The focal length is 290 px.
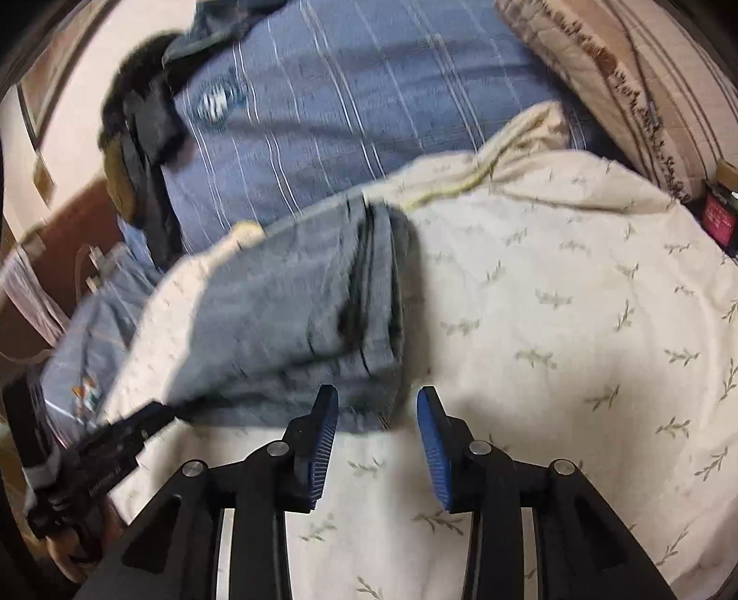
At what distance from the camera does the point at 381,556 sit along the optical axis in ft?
0.345

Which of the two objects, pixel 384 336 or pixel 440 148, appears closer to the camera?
pixel 384 336

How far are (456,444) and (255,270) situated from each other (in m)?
0.219

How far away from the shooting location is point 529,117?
0.919ft

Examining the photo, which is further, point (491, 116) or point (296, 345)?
point (491, 116)

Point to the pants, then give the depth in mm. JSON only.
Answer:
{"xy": [293, 320], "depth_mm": 149}

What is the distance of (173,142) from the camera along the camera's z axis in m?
0.440

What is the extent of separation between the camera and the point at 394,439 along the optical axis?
5.92 inches

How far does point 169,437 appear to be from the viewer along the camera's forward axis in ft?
0.741

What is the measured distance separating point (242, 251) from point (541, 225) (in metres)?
0.294

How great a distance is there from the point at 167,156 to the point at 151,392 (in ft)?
1.607

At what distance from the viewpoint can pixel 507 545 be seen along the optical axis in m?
0.039

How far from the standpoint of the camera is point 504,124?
318mm

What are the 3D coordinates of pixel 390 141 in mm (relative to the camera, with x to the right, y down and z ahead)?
(31, -230, 377)

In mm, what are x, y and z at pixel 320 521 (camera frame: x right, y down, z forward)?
(-28, 126, 129)

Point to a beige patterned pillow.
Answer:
(628, 80)

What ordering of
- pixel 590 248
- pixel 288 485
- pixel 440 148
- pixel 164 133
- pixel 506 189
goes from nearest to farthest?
pixel 288 485, pixel 590 248, pixel 506 189, pixel 440 148, pixel 164 133

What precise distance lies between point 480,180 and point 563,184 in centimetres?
10.9

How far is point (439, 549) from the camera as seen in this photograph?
0.324 ft
